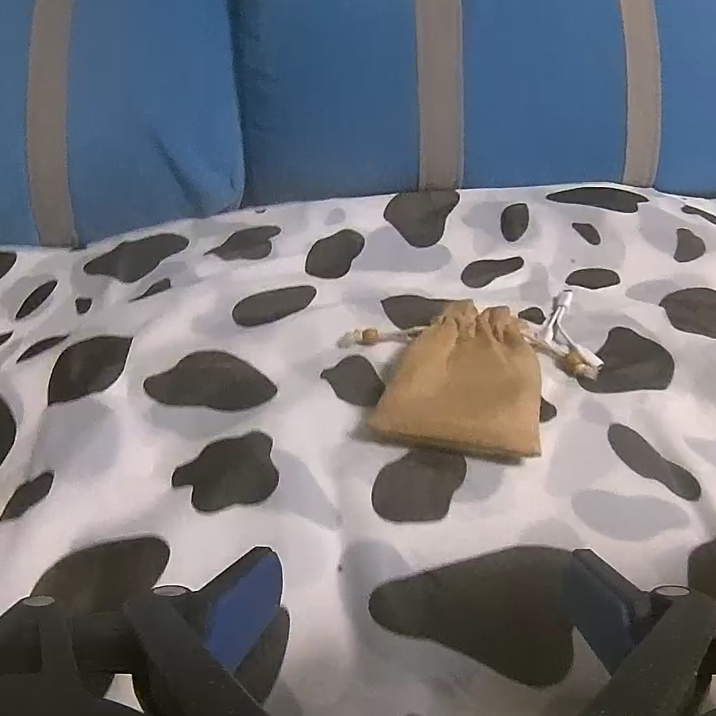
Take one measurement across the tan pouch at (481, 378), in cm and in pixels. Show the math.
Real span ≈ 8.8 cm
Opposite edges: (395, 365), (540, 388)
Span in pixels = √((540 - 395)² + (388 - 365)²) = 147 px
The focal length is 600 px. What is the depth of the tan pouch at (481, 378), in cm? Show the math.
Depth = focal length × real span / span in pixels = 600 × 8.8 / 147 = 35.9 cm
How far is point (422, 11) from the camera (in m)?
0.47
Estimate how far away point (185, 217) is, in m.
0.53
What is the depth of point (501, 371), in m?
0.36
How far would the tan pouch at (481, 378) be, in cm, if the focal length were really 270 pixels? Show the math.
Depth = focal length × real span / span in pixels = 270 × 8.8 / 147 = 16.2 cm
